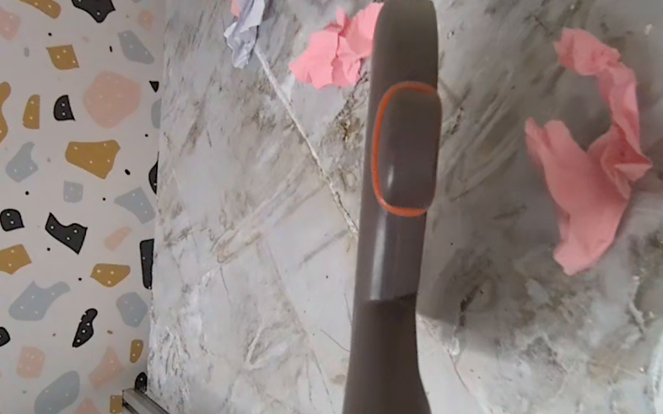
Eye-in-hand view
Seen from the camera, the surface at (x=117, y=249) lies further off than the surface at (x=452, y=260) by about three hundred ninety-seven millimetres.
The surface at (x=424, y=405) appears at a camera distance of one hundred eighteen millimetres.
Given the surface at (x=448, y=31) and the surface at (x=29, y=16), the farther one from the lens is the surface at (x=29, y=16).
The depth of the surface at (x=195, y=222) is five hundred forty-four millimetres.
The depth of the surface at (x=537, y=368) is two hundred thirty-four millimetres.
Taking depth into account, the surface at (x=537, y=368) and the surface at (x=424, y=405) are one hundred thirty-eight millimetres apart.
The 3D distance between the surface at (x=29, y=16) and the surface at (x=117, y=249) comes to two hundred thirty-seven millimetres.
